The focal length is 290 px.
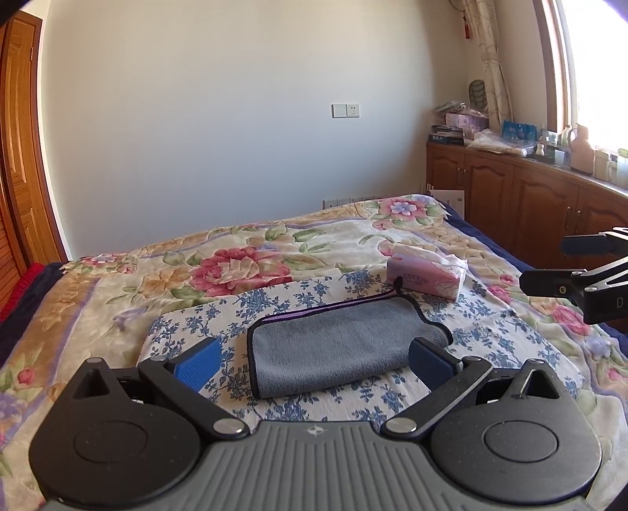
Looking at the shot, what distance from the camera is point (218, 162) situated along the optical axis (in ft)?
5.02

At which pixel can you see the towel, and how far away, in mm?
(338, 346), 436 mm

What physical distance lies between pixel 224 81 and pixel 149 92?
0.44 m

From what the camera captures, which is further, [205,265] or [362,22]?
[362,22]

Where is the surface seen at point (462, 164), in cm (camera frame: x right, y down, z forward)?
(86.5, -64.2, 150.2)

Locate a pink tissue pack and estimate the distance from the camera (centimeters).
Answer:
(426, 277), 54.3 centimeters

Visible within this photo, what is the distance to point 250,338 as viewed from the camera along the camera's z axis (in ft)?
1.50

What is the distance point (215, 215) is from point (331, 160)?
2.551 ft

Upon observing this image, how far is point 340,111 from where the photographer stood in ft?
5.16

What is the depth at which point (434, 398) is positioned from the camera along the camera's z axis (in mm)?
71

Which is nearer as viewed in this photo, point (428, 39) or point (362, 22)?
point (362, 22)

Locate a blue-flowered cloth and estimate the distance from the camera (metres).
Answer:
[283,299], 0.585 metres

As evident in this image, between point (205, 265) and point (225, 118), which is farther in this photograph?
point (225, 118)

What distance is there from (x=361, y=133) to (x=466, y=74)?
1.03 metres

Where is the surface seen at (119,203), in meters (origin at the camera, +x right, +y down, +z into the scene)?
(-1.199, -0.419, 1.442)

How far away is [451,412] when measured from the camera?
0.07 m

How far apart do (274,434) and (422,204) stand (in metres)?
1.13

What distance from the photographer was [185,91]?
50.41 inches

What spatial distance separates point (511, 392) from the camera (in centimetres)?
6.7

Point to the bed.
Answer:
(275,252)

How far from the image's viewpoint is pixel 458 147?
148.5cm
